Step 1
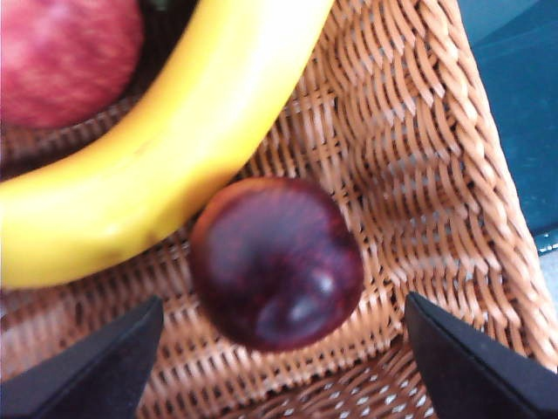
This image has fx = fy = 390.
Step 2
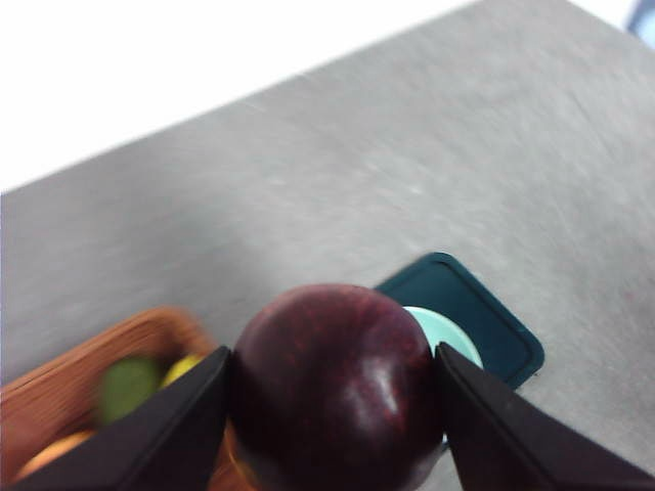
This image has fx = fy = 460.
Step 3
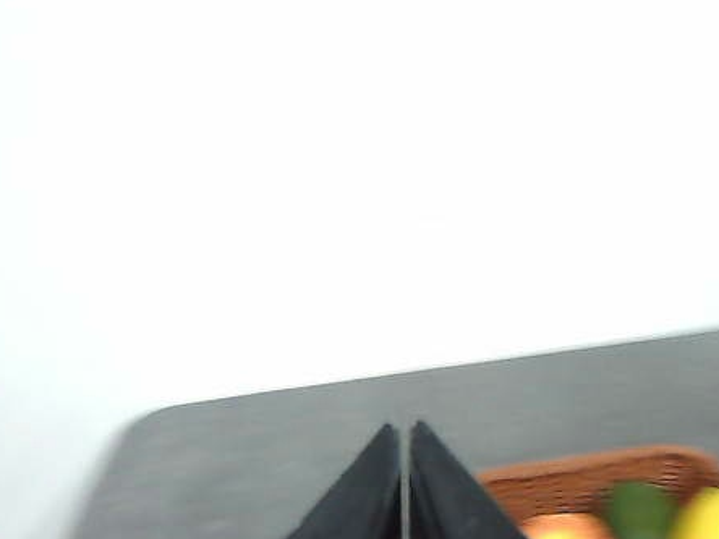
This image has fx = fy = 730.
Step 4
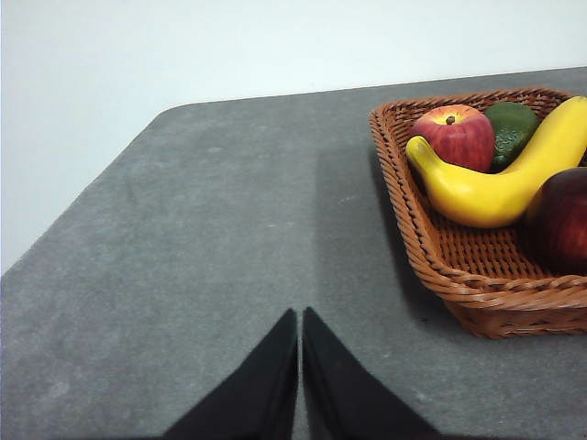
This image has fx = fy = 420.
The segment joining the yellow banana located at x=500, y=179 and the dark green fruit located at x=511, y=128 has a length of 86 millimetres.
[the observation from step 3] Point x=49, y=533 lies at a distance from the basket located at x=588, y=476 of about 624 millimetres.
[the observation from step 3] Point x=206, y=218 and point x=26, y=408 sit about 282 millimetres from each other.
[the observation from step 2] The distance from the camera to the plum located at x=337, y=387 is 99 millimetres.
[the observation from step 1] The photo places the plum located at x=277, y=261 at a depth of 114 millimetres.
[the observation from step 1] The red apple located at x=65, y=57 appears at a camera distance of 115 millimetres.
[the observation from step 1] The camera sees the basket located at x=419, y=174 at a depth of 148 millimetres.
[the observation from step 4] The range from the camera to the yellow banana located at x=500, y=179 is 302 millimetres.
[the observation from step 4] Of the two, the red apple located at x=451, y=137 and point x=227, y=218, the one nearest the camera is the red apple located at x=451, y=137.
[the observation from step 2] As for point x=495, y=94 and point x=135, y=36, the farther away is point x=495, y=94.
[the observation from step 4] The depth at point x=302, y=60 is 677 millimetres.
